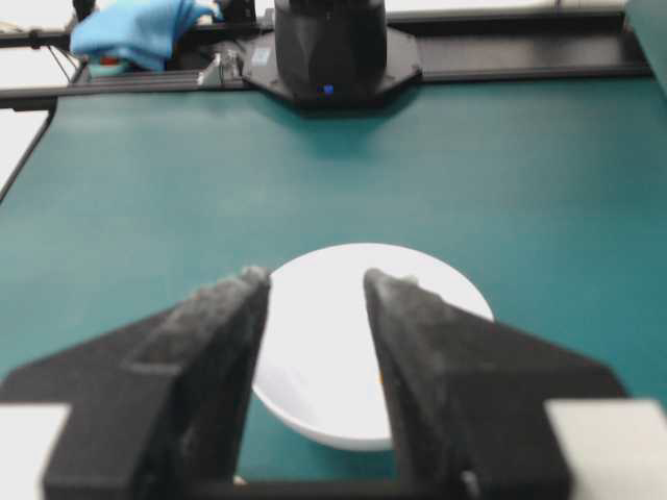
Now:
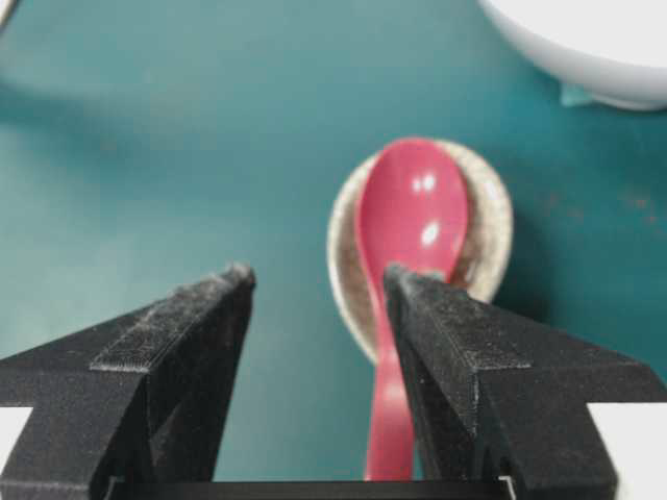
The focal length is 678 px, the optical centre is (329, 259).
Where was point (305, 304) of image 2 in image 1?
out of view
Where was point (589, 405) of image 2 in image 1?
on the gripper
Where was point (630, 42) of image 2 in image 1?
[359, 402]
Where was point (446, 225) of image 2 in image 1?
out of view
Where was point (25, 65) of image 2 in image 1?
out of view
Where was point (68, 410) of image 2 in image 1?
on the gripper
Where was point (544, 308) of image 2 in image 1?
out of view
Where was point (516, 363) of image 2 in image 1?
on the gripper
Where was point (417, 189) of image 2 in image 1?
out of view
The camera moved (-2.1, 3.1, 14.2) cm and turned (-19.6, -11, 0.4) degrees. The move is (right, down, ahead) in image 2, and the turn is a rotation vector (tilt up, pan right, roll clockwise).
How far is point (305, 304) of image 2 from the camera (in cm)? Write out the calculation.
Match in image 1: out of view, so can't triangulate
Depth ≈ 25.9 cm
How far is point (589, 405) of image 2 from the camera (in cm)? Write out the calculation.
Match in image 1: it moves with the camera, so can't triangulate
Depth ≈ 8.5 cm
